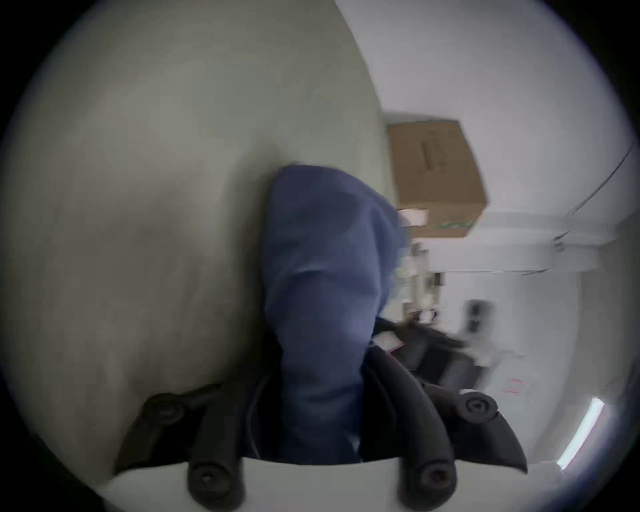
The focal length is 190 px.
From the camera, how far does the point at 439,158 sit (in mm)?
789

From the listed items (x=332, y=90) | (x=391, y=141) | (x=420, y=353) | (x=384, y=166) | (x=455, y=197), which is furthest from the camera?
(x=391, y=141)

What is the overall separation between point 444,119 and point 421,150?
32.8 centimetres

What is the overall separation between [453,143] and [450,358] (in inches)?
45.83

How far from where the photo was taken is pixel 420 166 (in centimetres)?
82.9

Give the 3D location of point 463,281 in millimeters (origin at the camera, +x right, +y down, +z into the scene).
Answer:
(2014, 341, 2166)

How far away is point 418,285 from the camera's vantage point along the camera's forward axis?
1219mm

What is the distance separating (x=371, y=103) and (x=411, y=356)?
1.934 feet

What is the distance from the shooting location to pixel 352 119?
8.32 inches

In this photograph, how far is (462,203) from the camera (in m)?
0.707

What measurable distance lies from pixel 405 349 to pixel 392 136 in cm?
118.8

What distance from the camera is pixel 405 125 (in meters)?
0.913

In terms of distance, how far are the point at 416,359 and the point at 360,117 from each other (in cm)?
33.6

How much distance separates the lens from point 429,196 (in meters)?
0.782

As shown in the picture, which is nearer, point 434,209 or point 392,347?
point 392,347

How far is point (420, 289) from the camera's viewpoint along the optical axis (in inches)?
49.01

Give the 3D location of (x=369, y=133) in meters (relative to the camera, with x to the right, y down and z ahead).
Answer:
(0.094, -0.237, 0.307)

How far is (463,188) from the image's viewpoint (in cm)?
71.0

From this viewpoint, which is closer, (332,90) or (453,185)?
(332,90)

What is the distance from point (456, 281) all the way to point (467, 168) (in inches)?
81.02

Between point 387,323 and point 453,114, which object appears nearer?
point 387,323

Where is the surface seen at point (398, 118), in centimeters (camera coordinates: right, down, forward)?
(48.0, -84.9, 89.9)

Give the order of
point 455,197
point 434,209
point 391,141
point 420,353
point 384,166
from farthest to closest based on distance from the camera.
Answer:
point 391,141
point 434,209
point 455,197
point 384,166
point 420,353
